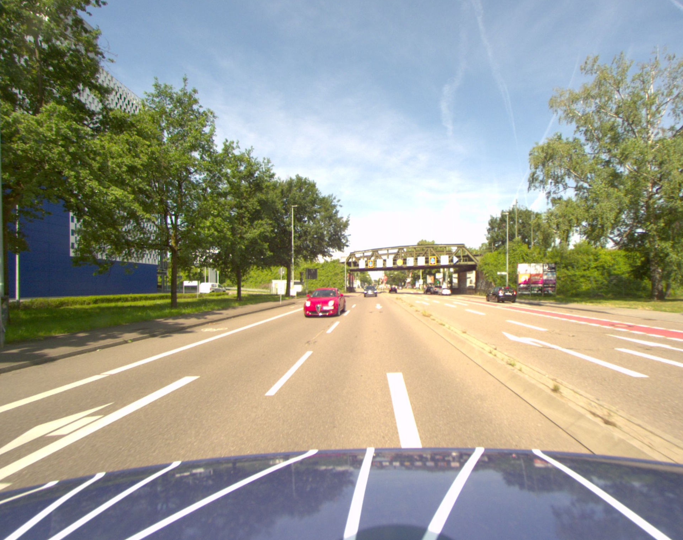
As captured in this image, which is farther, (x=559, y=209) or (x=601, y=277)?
(x=601, y=277)

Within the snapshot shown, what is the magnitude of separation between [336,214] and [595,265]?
31.5 meters

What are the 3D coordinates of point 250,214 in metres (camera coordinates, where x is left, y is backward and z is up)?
(8.00, -30.55, 4.96)

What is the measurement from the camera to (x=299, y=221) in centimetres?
4243

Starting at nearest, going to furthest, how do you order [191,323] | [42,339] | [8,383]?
[8,383], [42,339], [191,323]

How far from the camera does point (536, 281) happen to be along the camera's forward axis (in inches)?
1362

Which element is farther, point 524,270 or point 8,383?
point 524,270

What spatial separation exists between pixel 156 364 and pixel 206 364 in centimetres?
115

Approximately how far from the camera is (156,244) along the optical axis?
22.5 meters

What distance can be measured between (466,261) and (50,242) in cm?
5417

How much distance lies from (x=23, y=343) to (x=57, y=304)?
1586 centimetres

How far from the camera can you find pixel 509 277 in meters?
41.1

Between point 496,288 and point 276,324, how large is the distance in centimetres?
3595

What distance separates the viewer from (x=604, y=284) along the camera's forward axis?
33.4 m

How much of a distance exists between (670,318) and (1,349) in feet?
83.7

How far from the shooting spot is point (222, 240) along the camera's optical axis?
24.5 metres

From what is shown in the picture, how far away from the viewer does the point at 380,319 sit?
14.8 m

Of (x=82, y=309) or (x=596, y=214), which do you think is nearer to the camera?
(x=596, y=214)

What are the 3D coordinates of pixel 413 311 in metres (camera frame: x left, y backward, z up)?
(-3.87, -16.69, -2.19)

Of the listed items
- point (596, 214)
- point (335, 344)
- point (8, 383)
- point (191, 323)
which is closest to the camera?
point (8, 383)

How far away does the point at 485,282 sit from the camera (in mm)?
45387

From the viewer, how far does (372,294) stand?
42.9m

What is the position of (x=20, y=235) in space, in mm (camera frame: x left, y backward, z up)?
(12742, -14403, 1351)
